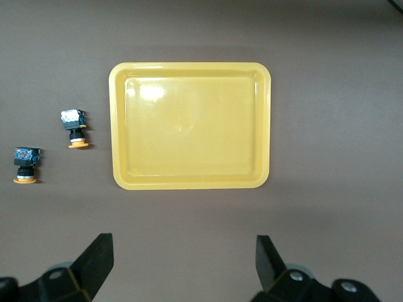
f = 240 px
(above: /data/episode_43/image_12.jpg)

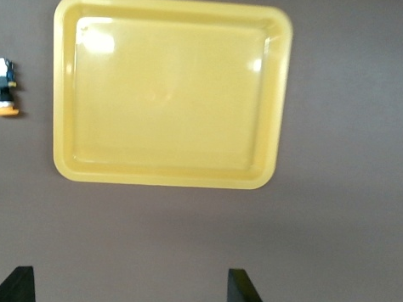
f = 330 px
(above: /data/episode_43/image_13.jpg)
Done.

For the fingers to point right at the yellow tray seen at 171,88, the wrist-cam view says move up.
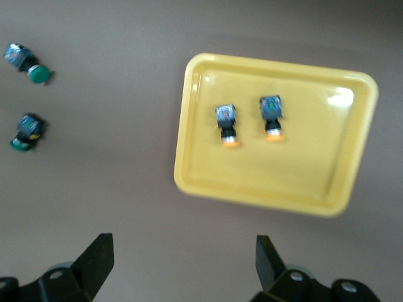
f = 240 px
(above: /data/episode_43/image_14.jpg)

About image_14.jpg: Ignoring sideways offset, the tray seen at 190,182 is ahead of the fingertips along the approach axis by 32.5 cm.
